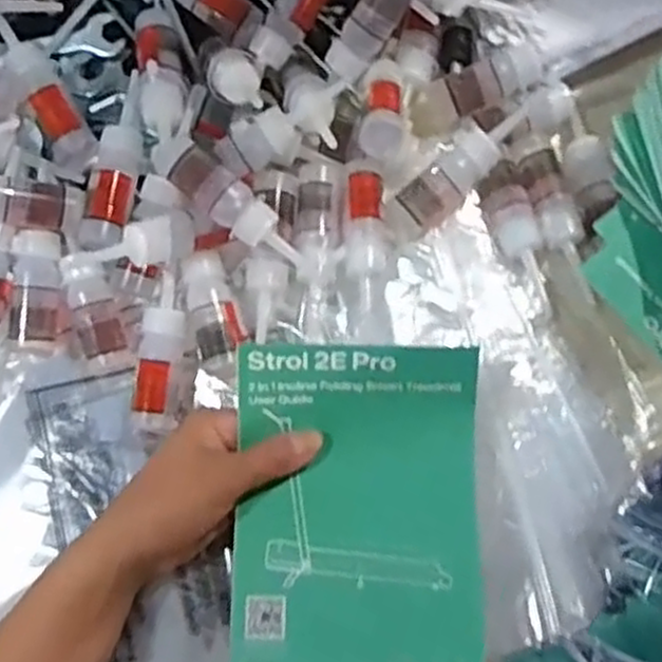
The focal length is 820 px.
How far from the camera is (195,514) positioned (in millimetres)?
406

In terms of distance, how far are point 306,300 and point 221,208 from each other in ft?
0.240

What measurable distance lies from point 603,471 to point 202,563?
0.235 m

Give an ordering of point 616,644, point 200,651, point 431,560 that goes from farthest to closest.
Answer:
point 616,644, point 200,651, point 431,560

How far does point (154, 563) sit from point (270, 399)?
102mm

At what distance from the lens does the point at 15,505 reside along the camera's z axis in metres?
0.468

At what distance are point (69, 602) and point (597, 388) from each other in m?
0.316

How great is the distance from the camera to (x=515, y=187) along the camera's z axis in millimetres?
493

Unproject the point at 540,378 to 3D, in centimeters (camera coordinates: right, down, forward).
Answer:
(12.1, 2.8, 47.5)

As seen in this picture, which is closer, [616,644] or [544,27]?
[544,27]

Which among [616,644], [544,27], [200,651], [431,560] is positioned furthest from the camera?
[616,644]

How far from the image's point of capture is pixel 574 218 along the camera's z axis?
494 mm

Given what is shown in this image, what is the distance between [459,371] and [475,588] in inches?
4.29

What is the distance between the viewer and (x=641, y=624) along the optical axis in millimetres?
988

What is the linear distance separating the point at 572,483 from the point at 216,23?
338mm

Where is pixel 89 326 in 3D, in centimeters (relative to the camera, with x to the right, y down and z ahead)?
(-13.8, -0.2, 46.5)

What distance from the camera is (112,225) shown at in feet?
1.508

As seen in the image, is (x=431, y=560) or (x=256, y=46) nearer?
(x=431, y=560)

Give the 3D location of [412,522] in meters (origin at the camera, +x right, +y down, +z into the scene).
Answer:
(0.042, 0.098, 0.418)

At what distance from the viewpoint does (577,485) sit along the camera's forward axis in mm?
467

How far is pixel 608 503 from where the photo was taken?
472 mm

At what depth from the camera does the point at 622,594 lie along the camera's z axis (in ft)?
3.274
